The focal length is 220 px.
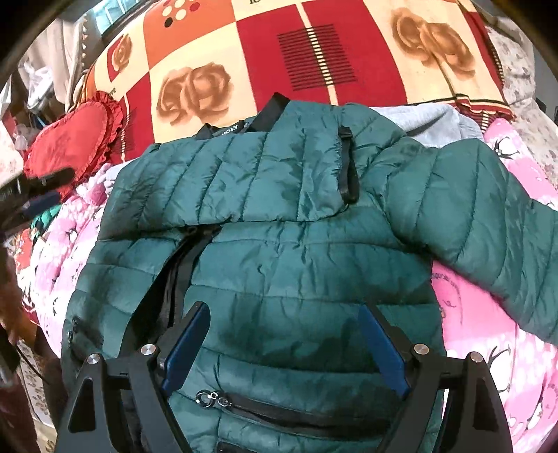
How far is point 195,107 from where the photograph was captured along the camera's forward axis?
1.174ft

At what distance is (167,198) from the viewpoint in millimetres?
221

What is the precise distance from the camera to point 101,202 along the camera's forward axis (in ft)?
1.487

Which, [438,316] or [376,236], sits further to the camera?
[376,236]

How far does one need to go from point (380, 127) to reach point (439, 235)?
0.569 ft

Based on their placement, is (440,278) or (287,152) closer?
(440,278)

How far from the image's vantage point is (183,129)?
38.6 centimetres

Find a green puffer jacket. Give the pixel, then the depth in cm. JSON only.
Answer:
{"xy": [296, 244], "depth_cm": 17.7}

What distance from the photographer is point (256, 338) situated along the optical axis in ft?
0.445

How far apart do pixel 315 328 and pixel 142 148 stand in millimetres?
570

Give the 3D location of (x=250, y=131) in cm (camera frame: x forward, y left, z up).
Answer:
(27.4, 4.3, 16.5)

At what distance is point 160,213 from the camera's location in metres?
0.216

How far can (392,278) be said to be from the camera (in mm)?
139

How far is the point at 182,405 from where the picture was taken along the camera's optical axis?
117mm

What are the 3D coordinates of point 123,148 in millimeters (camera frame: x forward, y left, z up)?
(436, 440, 276)

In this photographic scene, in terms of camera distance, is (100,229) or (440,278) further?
(100,229)

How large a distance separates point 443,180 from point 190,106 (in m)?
0.466

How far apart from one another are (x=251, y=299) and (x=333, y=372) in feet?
0.252
